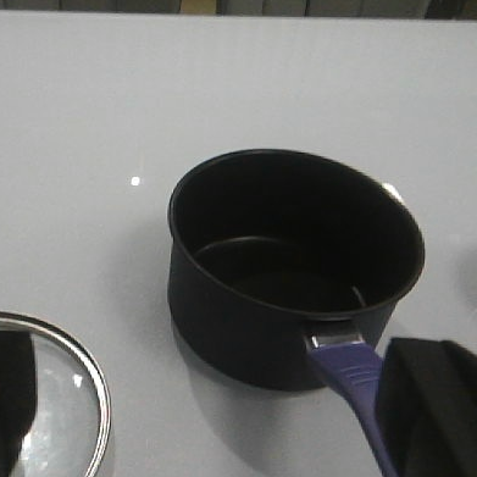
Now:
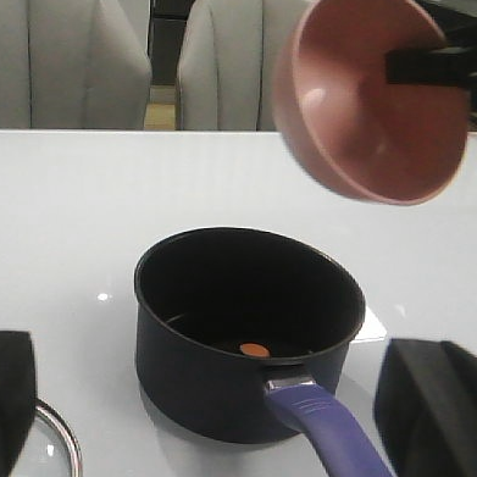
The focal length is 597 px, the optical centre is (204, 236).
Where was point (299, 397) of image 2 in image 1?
[345, 361]
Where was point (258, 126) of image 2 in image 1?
[307, 4]
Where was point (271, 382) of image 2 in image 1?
[315, 338]
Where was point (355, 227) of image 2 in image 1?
[412, 140]
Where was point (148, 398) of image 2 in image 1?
[180, 336]
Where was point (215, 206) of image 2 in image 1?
[257, 111]
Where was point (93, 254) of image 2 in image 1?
[124, 165]
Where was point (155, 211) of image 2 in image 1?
[192, 115]
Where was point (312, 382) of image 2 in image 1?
[360, 340]
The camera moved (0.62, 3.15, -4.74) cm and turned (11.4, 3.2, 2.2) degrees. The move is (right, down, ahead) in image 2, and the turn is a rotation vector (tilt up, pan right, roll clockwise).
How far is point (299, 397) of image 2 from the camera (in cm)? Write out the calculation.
Match in image 1: (345, 361)
Lens distortion: small
Without the rotation = (345, 361) rotated by (-11.4, -3.2, -2.2) degrees = (325, 484)
Disparity in y = 484 - 397 = 87 px
Pixels from centre = 484 - 236 = 248 px
Depth = (focal length * move down - pixels from centre * move ahead) / disparity = (597 * 3.15 - 248 * (-4.74)) / 87 = (1880.55 - (-1175.52)) / 87 = 3056.07 / 87 = 35.1 cm
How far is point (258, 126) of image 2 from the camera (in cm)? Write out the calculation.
Match in image 1: (307, 4)
Lens distortion: small
Without the rotation = (307, 4) rotated by (-11.4, -3.2, -2.2) degrees = (262, 131)
Disparity in y = 131 - 126 = 5 px, too small to triangulate
Estimated depth: about 147.8 cm
